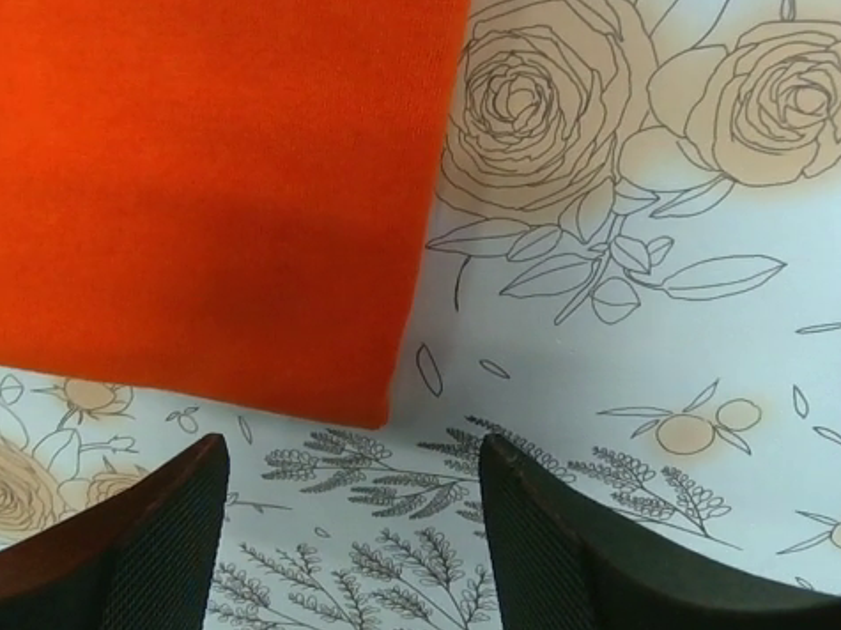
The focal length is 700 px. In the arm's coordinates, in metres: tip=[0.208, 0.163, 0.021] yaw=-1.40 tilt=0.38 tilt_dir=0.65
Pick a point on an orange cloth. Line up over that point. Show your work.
Orange cloth: at (103, 154)
Where the gripper would land: (357, 432)
Offset right in the image ≈ -0.045 m
Offset up in the image ≈ 0.062 m
Image right, in the arm's axes = (cos(yaw), sin(yaw)) = (cos(-1.40), sin(-1.40)) = (0.170, -0.985)
Image up, in the arm's axes = (-sin(yaw), cos(yaw)) = (0.985, 0.170)
Move = offset right × image right + offset up × image up = -0.045 × (0.170, -0.985) + 0.062 × (0.985, 0.170) = (0.053, 0.055) m
Target = tip + move = (0.208, 0.163) + (0.053, 0.055) = (0.261, 0.218) m
Length of the move = √(0.053² + 0.055²) = 0.076 m
Lined up before moving (within 0.02 m)? 0.076 ≥ 0.02, so no
